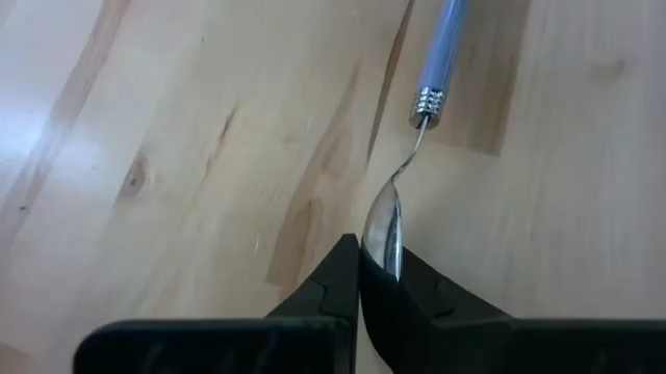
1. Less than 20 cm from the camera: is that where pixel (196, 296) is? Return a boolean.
True
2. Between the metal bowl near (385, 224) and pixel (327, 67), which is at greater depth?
Pixel (327, 67)
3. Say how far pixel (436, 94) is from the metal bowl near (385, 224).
4.5 cm
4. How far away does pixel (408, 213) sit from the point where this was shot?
11.6 cm
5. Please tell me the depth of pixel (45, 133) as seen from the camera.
13.5 cm
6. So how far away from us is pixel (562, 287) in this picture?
10.7 cm
